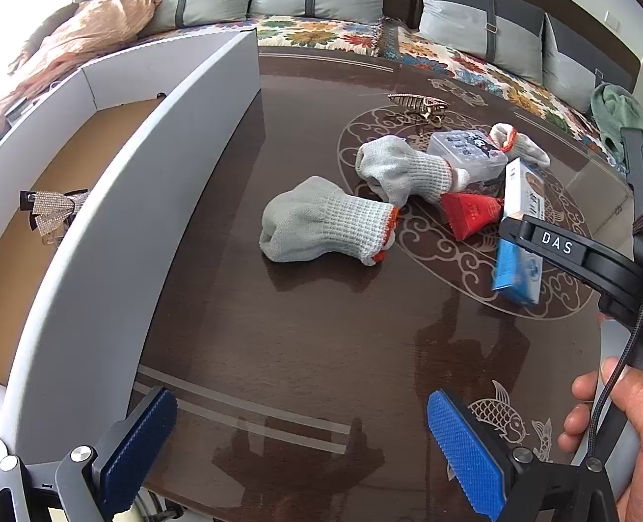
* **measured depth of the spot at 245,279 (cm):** 22
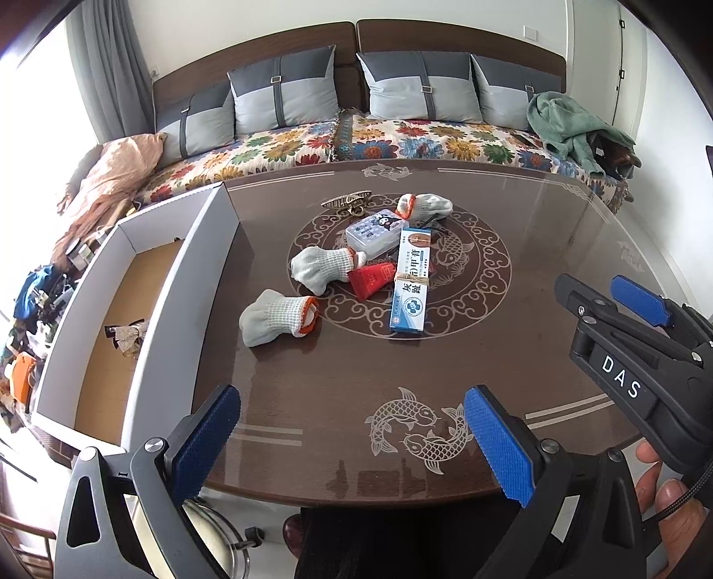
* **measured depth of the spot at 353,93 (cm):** 111
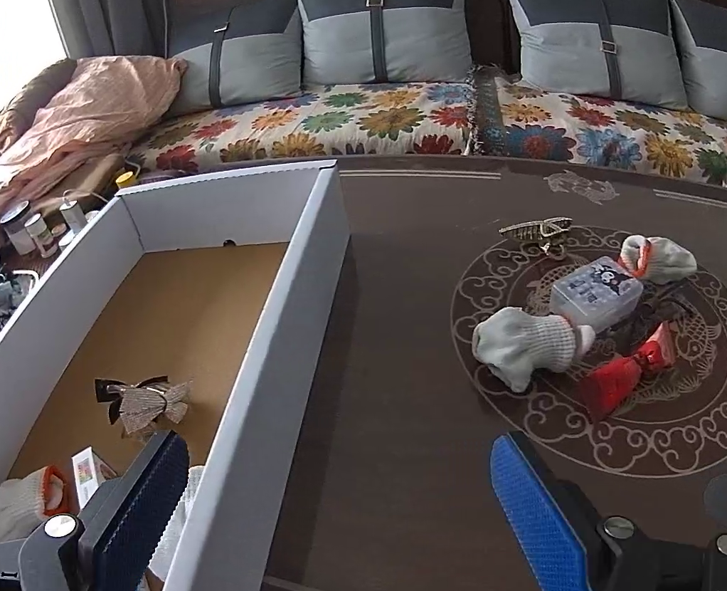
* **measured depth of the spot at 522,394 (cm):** 35
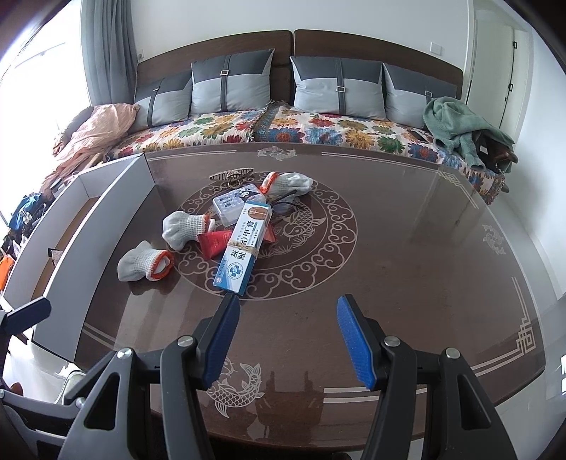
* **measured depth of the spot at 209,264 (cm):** 34
